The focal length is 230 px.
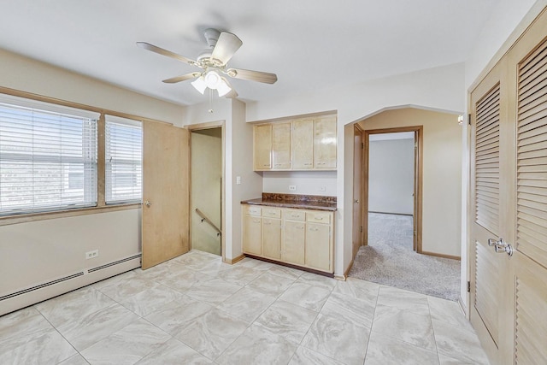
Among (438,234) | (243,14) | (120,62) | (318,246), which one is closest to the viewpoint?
(243,14)

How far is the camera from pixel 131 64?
7.77 ft

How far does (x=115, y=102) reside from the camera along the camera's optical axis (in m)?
3.02

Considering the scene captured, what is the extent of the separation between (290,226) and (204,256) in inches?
62.0

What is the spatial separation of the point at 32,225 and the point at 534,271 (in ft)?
12.9

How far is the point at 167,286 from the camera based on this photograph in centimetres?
272

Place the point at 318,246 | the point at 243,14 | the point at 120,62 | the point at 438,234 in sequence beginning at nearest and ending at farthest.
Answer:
the point at 243,14, the point at 120,62, the point at 318,246, the point at 438,234

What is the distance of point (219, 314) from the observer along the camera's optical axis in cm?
218

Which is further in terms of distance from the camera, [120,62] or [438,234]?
[438,234]

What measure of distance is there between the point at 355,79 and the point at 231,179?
2.12 m

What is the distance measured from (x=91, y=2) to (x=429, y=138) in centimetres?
434

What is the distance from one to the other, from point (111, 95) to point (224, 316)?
119 inches

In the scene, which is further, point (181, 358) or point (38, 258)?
point (38, 258)

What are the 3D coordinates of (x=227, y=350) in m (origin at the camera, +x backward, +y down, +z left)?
(-1.73, 1.29, 0.35)

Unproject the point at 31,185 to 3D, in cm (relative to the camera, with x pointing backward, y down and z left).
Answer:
(-235, 3, 251)

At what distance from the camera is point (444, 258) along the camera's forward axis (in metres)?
3.55

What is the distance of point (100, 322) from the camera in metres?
2.05

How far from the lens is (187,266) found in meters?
3.31

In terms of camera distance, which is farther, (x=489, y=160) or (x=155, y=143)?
(x=155, y=143)

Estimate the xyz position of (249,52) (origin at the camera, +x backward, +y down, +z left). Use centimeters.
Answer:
(-212, -121, 22)

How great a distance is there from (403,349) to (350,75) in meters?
2.65

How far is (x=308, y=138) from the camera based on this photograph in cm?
334

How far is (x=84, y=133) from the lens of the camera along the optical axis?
2.75 m
